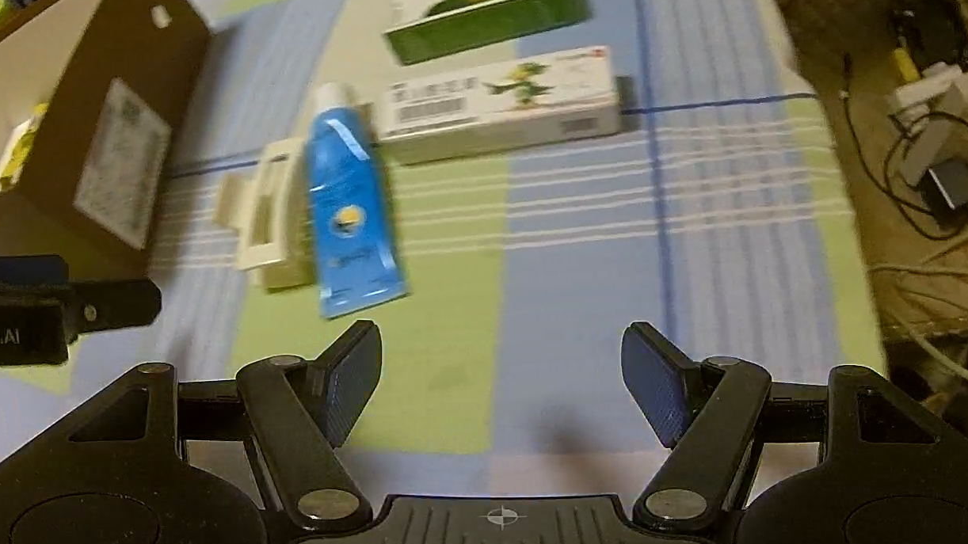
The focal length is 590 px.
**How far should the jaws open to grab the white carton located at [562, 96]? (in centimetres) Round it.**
The physical width of the white carton located at [562, 96] comes out to 5 cm.

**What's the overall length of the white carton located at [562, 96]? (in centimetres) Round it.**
The longest measurement of the white carton located at [562, 96] is around 13 cm.

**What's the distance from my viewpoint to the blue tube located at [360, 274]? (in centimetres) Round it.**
The distance between the lens and the blue tube located at [360, 274] is 30 cm.

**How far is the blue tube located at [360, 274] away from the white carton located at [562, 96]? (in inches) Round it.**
distance from the blue tube located at [360, 274] to the white carton located at [562, 96] is roughly 5 in

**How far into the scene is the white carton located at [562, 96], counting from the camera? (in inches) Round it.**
The white carton located at [562, 96] appears at a camera distance of 12 in.

